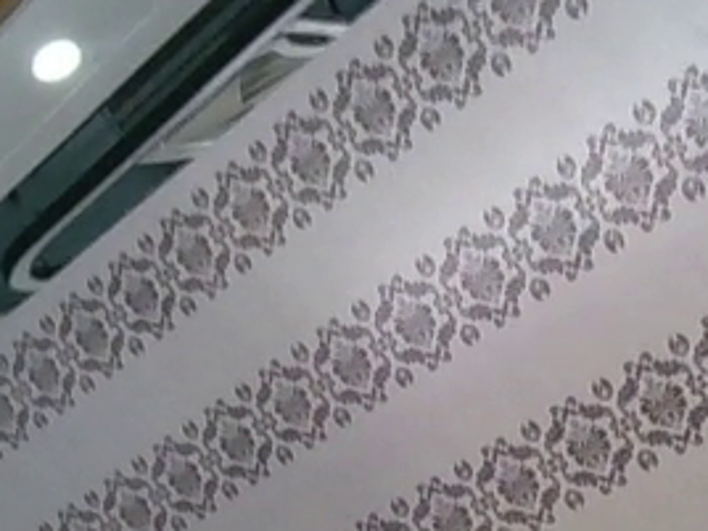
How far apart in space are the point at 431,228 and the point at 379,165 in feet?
0.18

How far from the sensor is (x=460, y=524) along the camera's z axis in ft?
2.40

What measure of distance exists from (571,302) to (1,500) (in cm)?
52.8

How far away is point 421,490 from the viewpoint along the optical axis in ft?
2.43

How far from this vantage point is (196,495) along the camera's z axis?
0.82 meters

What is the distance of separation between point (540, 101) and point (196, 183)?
262 mm

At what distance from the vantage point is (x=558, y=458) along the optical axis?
69.5cm

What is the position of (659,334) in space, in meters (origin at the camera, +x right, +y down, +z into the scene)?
(0.196, 0.044, 0.654)

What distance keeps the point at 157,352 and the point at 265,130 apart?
0.641ft

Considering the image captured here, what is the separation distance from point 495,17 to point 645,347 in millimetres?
230

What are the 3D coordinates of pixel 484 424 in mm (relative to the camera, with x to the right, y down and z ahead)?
(91, 110, 714)

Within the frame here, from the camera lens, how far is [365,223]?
0.73 meters

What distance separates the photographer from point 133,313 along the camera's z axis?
2.696 ft

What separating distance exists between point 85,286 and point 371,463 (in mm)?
267

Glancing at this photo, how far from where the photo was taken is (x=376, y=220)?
0.73 metres

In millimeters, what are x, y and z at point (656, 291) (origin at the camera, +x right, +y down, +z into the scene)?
(193, 16, 652)

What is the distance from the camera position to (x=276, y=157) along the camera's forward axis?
753mm

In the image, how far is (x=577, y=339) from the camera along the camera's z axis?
0.68 meters
